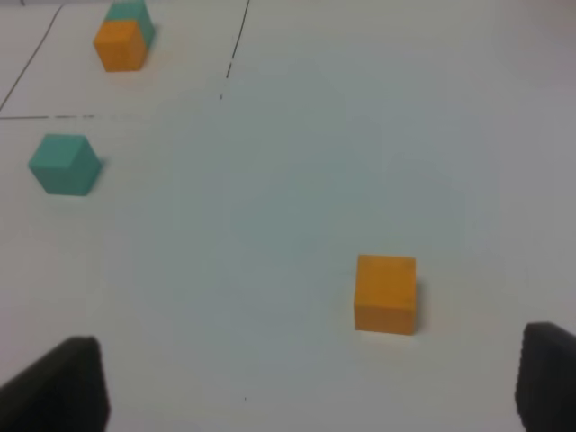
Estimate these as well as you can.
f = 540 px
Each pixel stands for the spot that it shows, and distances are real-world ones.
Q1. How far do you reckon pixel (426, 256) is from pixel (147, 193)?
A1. About 25.2 centimetres

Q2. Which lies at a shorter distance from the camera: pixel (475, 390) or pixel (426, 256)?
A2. Pixel (475, 390)

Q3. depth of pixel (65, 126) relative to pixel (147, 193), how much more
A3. About 7.5 centimetres

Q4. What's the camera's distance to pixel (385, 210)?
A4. About 44.8 centimetres

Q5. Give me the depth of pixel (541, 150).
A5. About 46.5 centimetres

